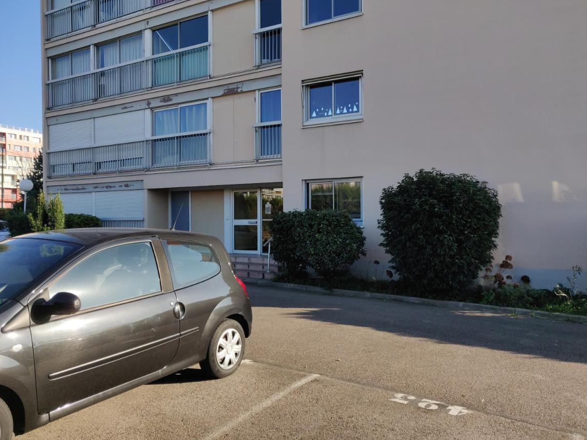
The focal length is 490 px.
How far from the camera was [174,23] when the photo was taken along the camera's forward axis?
54.7 ft

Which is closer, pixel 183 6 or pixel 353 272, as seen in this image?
pixel 353 272

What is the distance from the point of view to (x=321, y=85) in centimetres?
1333

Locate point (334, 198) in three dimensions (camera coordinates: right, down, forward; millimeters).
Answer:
(1081, -579, 12985)

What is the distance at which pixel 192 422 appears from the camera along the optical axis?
12.9 feet

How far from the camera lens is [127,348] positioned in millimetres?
3891

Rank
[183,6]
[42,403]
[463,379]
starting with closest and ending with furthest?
[42,403] → [463,379] → [183,6]

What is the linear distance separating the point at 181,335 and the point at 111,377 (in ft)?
2.45

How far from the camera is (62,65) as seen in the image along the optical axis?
19.8m

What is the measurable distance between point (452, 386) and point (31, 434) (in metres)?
3.72

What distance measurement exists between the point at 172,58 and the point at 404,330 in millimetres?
12833

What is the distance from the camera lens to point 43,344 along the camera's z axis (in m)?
3.33

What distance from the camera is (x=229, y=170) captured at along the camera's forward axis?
15.0 meters

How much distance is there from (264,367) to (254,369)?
14 centimetres

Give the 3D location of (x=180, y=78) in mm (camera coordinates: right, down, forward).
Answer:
(-3719, -4660, 16191)

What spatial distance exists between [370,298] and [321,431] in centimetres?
678

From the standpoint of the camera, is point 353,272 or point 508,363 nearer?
point 508,363

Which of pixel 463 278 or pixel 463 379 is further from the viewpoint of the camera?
pixel 463 278

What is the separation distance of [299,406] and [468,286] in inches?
276

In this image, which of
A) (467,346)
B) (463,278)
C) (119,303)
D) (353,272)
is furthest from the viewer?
(353,272)

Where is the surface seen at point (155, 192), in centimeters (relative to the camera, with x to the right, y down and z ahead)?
(-482, -94, 1715)

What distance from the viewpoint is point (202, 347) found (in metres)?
4.68

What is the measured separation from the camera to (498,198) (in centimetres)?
1063
